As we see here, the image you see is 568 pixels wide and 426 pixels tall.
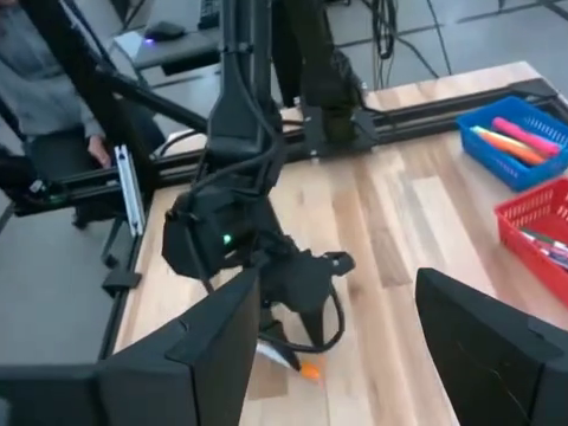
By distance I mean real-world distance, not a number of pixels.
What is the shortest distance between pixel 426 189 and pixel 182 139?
0.507 meters

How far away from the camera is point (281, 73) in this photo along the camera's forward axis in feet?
2.952

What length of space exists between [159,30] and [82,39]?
23.55 inches

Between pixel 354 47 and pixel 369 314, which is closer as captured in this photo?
pixel 369 314

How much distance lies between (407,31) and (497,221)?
274.2 cm

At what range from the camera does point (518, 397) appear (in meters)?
0.062

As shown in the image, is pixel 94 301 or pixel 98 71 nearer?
pixel 98 71

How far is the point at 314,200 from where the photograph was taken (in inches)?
24.55

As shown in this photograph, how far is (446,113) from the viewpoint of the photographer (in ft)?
2.254

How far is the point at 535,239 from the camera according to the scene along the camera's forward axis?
0.471 meters

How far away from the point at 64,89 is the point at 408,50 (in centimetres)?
219.2

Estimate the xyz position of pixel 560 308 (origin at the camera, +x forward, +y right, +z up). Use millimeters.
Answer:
(422, 316, -109)

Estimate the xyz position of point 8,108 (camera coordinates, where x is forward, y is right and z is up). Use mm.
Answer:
(1203, -841, 320)

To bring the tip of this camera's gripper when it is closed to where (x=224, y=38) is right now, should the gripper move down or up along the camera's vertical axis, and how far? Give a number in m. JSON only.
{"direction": "up", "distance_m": 0.181}

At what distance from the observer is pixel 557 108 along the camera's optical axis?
24.49 inches

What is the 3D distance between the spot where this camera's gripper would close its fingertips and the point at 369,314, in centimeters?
38.8

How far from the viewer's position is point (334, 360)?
442 millimetres

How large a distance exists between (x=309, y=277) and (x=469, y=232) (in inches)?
10.76

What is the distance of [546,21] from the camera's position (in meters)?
2.493

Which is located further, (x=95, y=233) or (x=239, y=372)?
(x=95, y=233)

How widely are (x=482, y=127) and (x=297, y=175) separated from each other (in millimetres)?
316

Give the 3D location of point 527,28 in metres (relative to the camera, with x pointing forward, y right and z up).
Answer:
(2.485, 1.630, 1.233)

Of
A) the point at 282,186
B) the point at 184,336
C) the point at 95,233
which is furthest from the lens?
the point at 95,233

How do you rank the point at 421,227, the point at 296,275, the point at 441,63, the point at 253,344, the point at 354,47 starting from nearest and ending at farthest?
the point at 253,344 < the point at 296,275 < the point at 421,227 < the point at 441,63 < the point at 354,47

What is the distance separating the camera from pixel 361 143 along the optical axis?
2.170 ft

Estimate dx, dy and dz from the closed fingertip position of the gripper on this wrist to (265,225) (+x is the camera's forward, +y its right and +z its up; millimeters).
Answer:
(284, -33, 6)

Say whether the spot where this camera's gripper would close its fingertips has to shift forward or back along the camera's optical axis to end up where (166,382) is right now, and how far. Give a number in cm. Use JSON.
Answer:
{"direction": "back", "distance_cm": 5.7}
